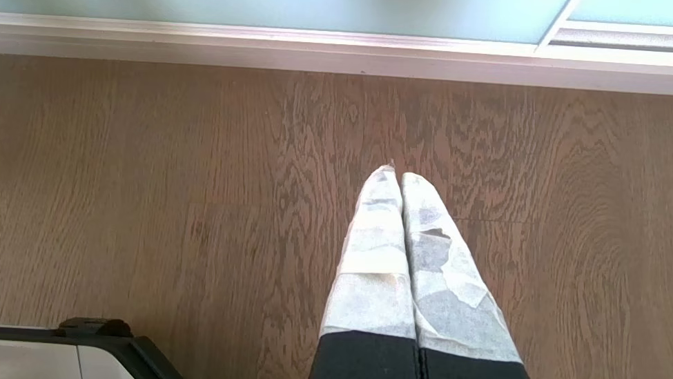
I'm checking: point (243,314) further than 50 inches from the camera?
no
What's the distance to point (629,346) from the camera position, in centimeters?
The depth is 61.3 centimeters.
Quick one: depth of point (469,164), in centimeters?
Maybe 68.6 centimeters.
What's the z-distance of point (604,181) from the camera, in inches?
Depth: 26.3 inches.
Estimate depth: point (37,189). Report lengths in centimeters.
Depth: 70.3 centimeters.
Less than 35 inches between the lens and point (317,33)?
yes
